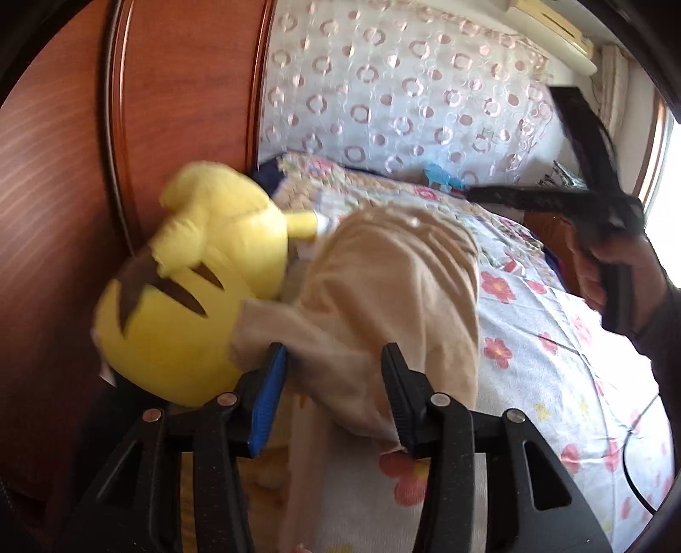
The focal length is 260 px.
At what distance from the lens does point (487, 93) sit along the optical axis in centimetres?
125.2

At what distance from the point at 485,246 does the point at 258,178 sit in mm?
913

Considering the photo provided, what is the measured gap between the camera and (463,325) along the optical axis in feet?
0.507

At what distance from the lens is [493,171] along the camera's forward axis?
1.626 meters

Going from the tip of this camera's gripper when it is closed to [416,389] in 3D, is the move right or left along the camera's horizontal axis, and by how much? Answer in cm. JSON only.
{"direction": "right", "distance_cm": 2.8}

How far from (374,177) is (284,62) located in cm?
118.9

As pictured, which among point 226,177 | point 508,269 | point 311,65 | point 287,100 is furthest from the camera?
point 287,100

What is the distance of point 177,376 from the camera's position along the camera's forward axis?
26.1 cm

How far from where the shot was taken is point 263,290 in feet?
1.414

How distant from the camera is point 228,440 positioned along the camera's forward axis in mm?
61

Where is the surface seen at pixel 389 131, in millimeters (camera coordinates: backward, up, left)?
(-1620, 1108, -400)

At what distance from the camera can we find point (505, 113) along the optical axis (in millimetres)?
1305

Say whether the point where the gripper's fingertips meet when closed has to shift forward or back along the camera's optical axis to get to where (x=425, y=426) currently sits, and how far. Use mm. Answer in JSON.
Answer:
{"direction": "back", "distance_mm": 64}

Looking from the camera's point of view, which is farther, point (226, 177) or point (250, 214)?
point (250, 214)

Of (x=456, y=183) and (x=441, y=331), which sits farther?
(x=456, y=183)

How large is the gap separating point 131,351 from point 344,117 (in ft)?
6.214

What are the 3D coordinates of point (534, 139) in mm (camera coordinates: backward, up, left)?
(-1351, 1148, -1566)

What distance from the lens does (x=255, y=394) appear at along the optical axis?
0.077 meters

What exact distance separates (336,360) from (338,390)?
0.043ft

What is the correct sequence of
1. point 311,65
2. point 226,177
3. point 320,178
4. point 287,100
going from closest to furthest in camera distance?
point 226,177, point 320,178, point 311,65, point 287,100

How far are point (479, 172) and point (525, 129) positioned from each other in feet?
1.860

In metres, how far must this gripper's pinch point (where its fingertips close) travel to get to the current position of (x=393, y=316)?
0.037

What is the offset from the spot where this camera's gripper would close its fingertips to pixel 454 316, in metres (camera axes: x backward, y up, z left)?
(-0.024, 0.016, -0.077)

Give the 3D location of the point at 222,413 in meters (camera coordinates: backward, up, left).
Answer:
(-0.067, -0.038, 0.033)

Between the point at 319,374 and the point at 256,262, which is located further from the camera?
the point at 256,262

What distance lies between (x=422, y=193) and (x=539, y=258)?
2.224ft

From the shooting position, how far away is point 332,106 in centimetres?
154.4
